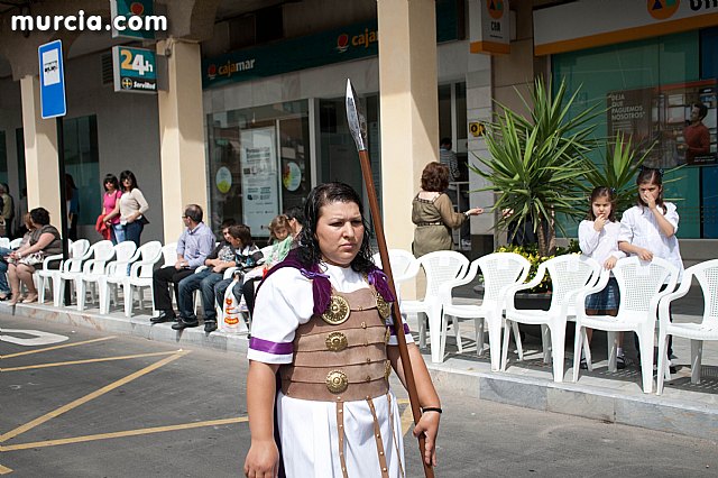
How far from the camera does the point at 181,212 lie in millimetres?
13320

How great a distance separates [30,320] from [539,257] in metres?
7.81

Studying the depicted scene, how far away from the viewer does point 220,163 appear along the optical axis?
1955cm

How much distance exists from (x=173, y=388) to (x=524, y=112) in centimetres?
771

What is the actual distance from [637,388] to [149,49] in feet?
32.1

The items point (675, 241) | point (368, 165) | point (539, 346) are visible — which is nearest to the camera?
point (368, 165)

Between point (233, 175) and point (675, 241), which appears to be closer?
point (675, 241)

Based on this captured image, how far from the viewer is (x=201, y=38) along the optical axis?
13.3 m

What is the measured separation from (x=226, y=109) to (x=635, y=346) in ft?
44.0

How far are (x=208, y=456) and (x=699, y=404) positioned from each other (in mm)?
3352

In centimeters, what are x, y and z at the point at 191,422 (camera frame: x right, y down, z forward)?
(-126, 138, 627)

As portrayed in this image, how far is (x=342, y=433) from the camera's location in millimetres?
2822

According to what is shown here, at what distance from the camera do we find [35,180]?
1662 cm

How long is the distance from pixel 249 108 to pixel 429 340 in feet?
36.2

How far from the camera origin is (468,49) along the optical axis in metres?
13.6

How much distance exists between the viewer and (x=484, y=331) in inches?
335

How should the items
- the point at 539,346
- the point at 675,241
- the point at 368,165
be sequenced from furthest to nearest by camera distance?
the point at 539,346
the point at 675,241
the point at 368,165

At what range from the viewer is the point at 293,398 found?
2.87 metres

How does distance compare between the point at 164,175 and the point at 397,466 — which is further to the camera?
the point at 164,175

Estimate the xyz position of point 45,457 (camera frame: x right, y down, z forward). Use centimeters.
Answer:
(-209, 145, 554)

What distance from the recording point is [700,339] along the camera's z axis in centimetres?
596

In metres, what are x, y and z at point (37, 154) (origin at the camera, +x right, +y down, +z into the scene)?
(-6.35, -1.67, 16.44)

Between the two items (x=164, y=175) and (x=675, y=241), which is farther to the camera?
(x=164, y=175)
